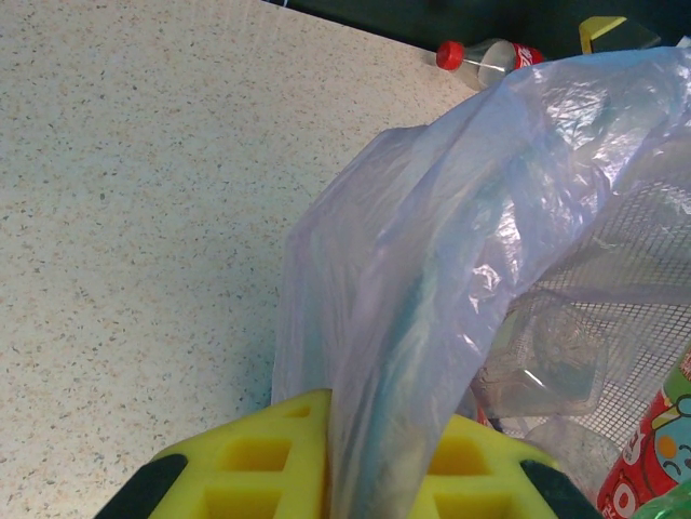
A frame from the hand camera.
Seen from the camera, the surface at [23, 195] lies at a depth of 11.8 in.
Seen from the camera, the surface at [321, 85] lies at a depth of 17.3 in.
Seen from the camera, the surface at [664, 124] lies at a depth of 3.2 in.
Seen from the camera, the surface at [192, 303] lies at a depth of 12.8 in.
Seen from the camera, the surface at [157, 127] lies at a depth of 14.0 in.
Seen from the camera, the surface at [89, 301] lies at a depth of 11.7 in.
